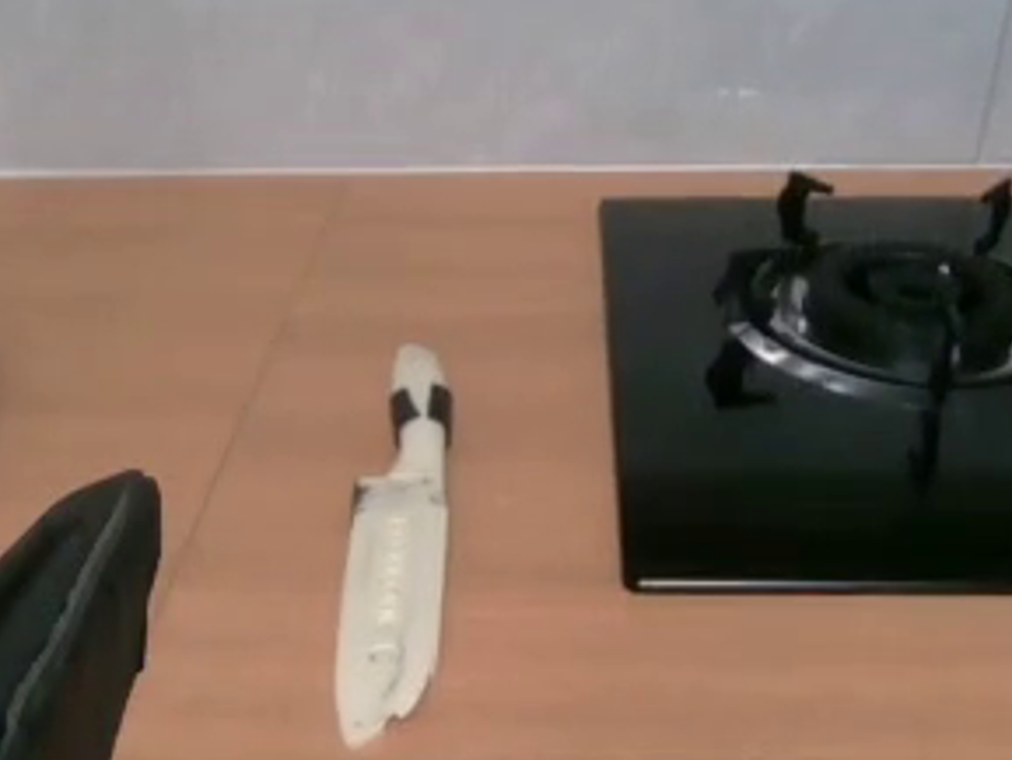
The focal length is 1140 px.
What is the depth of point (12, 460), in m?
0.568
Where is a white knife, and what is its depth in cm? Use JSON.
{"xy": [397, 534], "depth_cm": 49.3}
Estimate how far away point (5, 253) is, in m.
0.762
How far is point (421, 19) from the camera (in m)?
0.800
